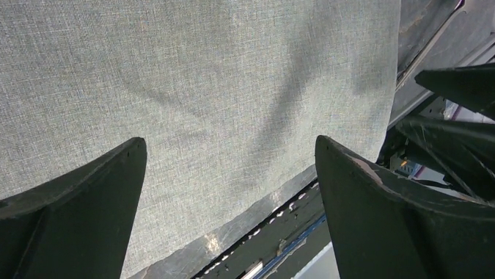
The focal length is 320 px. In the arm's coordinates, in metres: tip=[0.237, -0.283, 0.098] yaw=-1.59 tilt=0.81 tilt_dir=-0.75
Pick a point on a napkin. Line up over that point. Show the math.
Napkin: at (174, 37)
Spot straight below the gripper: (156, 98)
Error right in the image ≈ 0.015 m
Error up in the image ≈ 0.040 m
Image right, in the arm's axes = (cos(yaw), sin(yaw)) = (cos(-1.59), sin(-1.59)) = (-0.019, -1.000)
Image up, in the arm's axes = (-sin(yaw), cos(yaw)) = (1.000, -0.019)
Move = error right × image right + error up × image up = 0.015 × (-0.019, -1.000) + 0.040 × (1.000, -0.019) = (0.040, -0.016) m
New position = tip + move = (0.237, -0.283) + (0.040, -0.016) = (0.277, -0.299) m
Length of the move = √(0.040² + (-0.016)²) = 0.043 m
Already lined up (within 0.02 m)? 0.043 ≥ 0.02, so no
